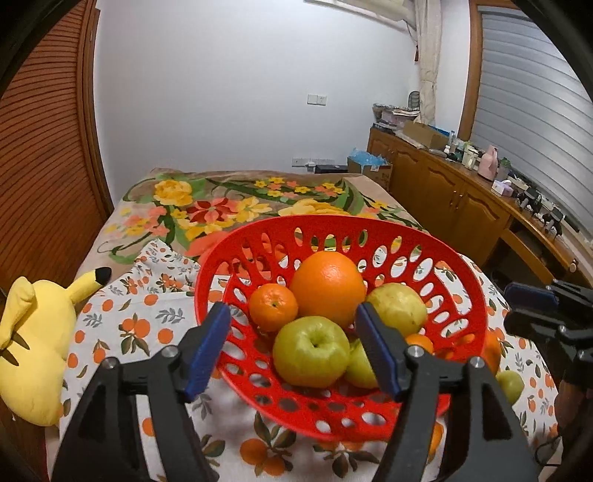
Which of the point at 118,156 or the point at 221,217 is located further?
the point at 118,156

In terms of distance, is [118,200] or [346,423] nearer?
[346,423]

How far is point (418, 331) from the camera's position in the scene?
0.175 meters

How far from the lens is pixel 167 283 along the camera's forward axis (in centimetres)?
53.7

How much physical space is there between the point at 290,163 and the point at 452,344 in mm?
2062

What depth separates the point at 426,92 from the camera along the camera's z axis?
1.377m

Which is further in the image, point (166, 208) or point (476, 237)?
point (476, 237)

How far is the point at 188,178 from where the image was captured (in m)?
1.051

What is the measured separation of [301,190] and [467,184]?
1.025 m

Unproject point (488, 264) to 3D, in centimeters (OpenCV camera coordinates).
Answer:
(119.9, 11.4, 101.9)

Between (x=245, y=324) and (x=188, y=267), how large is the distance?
0.495m

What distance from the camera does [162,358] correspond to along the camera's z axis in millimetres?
66

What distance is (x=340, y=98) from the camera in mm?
1688

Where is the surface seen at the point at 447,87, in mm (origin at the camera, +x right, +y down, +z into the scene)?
(1324, -1373, 1259)

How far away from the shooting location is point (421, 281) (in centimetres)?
22.3

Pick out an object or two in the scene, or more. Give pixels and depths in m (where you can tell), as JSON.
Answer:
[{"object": "green fruit", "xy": [510, 386]}, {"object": "mandarin", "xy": [273, 307], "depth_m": 0.185}, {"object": "floral blanket", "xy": [230, 208], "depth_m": 0.953}, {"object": "yellow pear", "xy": [398, 309], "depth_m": 0.180}, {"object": "red perforated basket", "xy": [463, 293]}, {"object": "yellow plush toy", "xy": [32, 356]}]

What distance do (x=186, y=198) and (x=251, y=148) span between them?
1073 millimetres

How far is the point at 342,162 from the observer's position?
2123 millimetres
